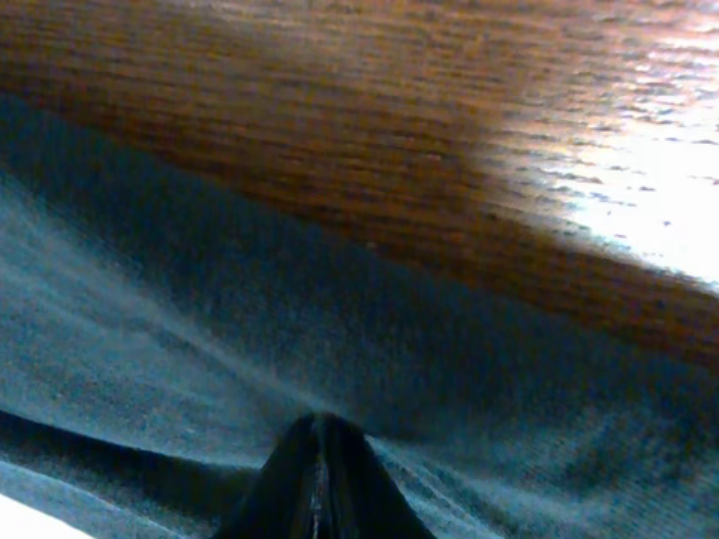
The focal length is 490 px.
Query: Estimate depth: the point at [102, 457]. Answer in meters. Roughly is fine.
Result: 0.12
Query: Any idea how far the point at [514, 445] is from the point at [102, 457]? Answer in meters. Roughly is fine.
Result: 0.10
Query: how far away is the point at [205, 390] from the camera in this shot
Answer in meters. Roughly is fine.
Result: 0.09
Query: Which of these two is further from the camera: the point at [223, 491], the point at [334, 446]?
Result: point at [223, 491]
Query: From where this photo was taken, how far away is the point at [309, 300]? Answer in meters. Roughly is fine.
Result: 0.07
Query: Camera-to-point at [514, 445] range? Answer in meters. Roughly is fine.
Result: 0.08
